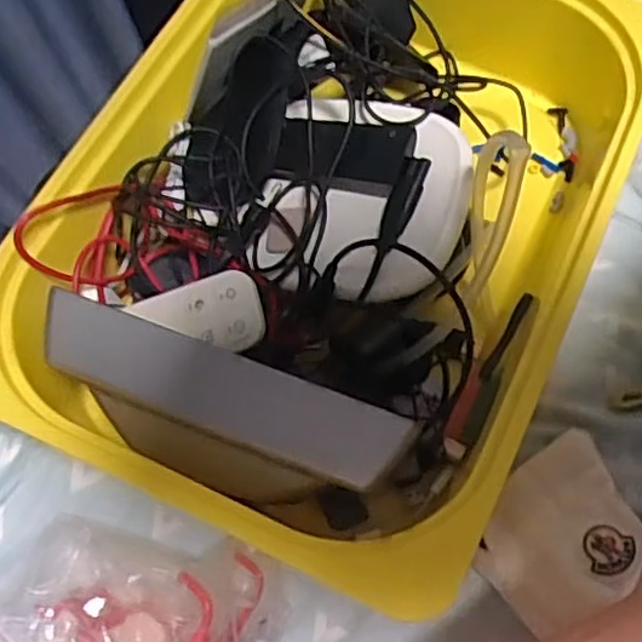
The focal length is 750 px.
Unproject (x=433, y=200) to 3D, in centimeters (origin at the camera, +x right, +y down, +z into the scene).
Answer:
(6.8, -7.3, 44.8)

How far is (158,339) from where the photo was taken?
38.9cm

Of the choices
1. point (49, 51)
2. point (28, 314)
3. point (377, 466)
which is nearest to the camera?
point (377, 466)

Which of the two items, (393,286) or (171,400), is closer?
(171,400)

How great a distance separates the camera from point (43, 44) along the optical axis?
1089 millimetres

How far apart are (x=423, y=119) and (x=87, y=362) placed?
243mm

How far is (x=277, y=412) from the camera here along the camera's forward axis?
1.235 feet

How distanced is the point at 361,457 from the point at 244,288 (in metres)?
0.124

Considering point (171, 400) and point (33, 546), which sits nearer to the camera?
point (171, 400)

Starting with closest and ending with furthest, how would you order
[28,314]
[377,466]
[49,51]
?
[377,466] → [28,314] → [49,51]

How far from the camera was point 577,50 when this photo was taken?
1.668ft

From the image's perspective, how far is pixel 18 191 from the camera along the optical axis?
47.68 inches

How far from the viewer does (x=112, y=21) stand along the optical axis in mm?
1130

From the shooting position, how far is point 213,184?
483mm

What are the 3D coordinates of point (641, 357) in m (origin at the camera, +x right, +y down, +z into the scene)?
(0.210, 0.024, 0.476)

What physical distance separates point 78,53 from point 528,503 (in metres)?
0.997

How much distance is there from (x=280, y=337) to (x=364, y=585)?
15.9cm

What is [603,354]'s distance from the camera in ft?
1.558

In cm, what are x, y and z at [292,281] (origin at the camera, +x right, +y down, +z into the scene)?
(-1.7, -2.5, 46.6)

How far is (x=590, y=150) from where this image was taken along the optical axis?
0.526 meters

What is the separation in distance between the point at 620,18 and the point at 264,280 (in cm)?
28.7

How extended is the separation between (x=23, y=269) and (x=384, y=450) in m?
0.226
